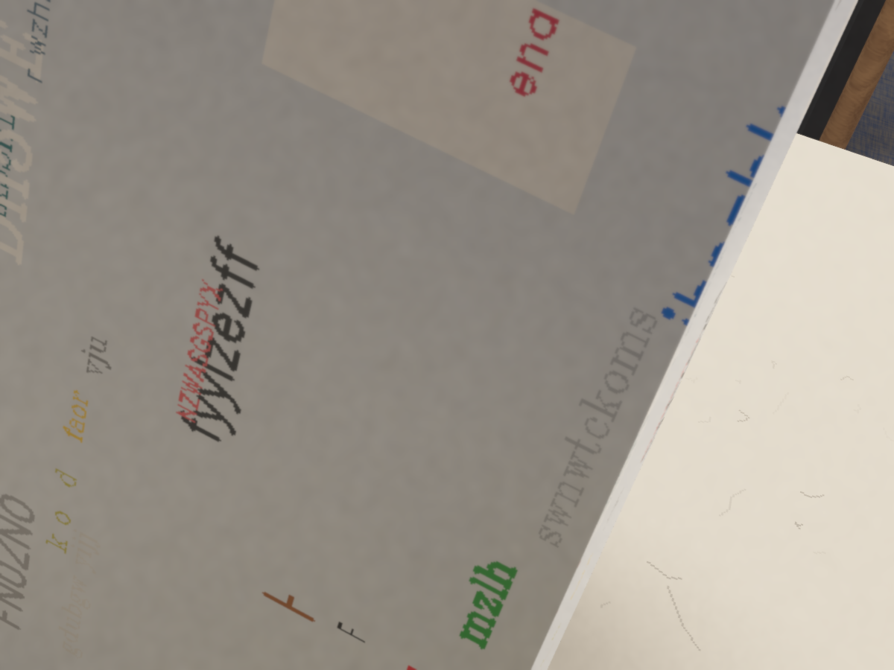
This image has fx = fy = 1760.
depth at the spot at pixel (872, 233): 0.60 m
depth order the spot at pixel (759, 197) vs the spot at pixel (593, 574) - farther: the spot at pixel (593, 574)
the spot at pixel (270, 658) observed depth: 0.33 m
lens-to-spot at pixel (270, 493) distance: 0.31 m
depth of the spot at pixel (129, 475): 0.32 m
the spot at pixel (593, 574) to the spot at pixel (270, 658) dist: 0.15 m
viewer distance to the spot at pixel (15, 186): 0.29 m
